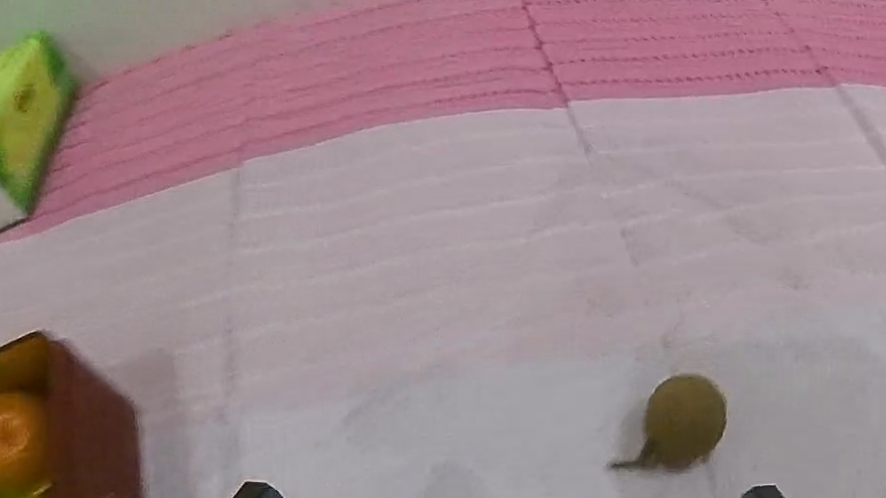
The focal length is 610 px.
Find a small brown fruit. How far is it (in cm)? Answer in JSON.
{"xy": [685, 420], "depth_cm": 16.3}
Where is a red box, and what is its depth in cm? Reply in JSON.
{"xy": [94, 443], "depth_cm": 15.8}
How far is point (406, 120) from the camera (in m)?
0.268
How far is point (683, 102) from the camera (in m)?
0.264
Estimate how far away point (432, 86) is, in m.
0.280
